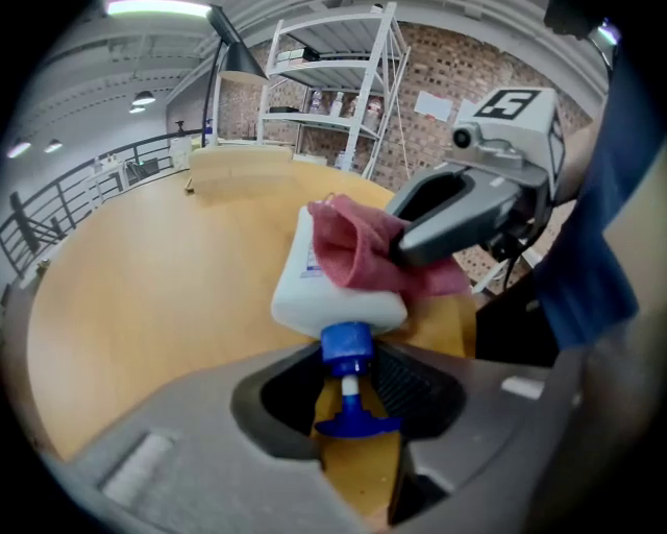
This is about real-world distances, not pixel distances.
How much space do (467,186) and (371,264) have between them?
0.09m

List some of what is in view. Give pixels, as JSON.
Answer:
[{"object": "bunched-up red cloth", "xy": [354, 250]}]

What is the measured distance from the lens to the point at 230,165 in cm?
25.7

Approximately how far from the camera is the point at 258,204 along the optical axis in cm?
24.3

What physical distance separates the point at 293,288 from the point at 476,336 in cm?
20.9

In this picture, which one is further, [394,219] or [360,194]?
[360,194]

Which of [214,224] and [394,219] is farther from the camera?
[214,224]

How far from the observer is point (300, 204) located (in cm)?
27.4

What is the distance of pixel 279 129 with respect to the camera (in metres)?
1.54

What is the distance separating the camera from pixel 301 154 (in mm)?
1174

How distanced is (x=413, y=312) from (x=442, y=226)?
3.96 inches

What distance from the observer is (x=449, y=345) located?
0.13 meters

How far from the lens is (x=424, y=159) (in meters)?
1.14

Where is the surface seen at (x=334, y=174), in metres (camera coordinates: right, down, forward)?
(-0.024, -0.340, 0.543)

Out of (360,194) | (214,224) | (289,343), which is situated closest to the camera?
(289,343)

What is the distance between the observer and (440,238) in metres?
0.08

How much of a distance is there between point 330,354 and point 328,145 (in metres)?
1.89

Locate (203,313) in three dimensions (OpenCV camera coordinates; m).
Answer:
(-0.108, 0.039, 0.098)
